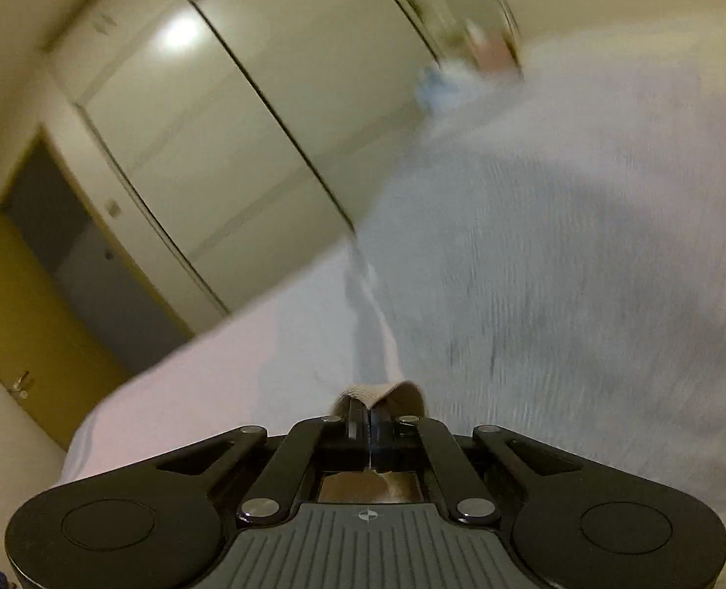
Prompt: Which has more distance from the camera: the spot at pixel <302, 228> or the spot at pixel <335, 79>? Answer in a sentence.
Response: That would be the spot at pixel <302, 228>.

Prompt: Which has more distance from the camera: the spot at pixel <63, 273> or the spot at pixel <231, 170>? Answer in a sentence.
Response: That would be the spot at pixel <63, 273>.

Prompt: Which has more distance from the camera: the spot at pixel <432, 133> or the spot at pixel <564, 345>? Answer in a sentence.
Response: That would be the spot at pixel <432, 133>.

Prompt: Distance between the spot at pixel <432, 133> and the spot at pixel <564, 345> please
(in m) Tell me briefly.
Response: approx 0.49 meters

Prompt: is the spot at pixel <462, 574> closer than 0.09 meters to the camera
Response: Yes

